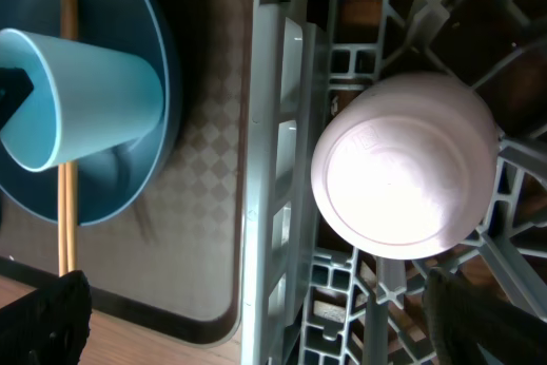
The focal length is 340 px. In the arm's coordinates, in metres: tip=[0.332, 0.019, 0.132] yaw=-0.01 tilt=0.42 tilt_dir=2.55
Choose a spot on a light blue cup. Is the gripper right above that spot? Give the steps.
Light blue cup: pixel (91, 108)
Spot straight below the gripper: (313, 203)
Error right in the image ~ -0.117 m
Error up in the image ~ 0.051 m
Image right, in the arm's axes = (cos(yaw), sin(yaw)) = (cos(-0.01), sin(-0.01)) = (1.000, -0.010)
Image up, in the arm's axes = (-sin(yaw), cos(yaw)) = (0.010, 1.000)
Move = error right * image right + error up * image up = -0.117 * (1.000, -0.010) + 0.051 * (0.010, 1.000) = (-0.116, 0.052) m
Target = tip + move = (0.332, 0.019) + (-0.116, 0.052) = (0.216, 0.071) m
Distance to move = sqrt((-0.116)**2 + 0.052**2) = 0.127 m
Lined up (within 0.02 m)? 0.127 >= 0.02, so no
